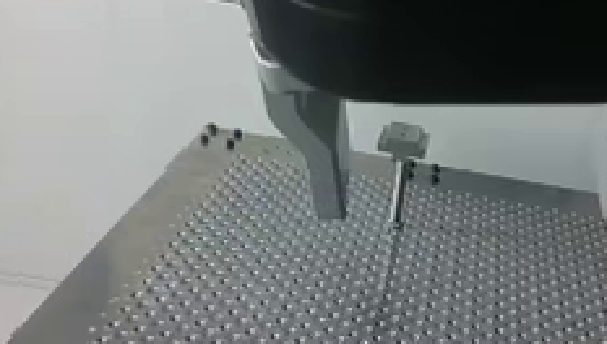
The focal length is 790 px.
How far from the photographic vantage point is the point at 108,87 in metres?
1.52

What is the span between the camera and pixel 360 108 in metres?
1.42

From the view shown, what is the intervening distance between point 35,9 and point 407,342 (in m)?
1.10

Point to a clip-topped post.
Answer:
(402,173)

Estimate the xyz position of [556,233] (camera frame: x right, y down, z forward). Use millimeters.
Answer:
(266, 65, 811)

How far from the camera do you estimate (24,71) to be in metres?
1.55

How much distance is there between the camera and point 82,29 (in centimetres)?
147.8

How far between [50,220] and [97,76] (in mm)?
353

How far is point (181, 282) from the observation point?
0.69m

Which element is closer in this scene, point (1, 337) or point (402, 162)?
point (402, 162)

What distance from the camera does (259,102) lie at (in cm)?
145.9

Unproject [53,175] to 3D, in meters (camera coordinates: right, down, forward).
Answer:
(-0.485, 0.008, 1.643)

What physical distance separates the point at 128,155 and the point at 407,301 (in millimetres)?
995

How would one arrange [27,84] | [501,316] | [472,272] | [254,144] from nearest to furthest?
[501,316] → [472,272] → [254,144] → [27,84]

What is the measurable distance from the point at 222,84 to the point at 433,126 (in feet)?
1.27

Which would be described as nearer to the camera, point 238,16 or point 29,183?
point 238,16

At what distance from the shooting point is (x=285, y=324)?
649 millimetres

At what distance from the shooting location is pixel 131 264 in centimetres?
71.0
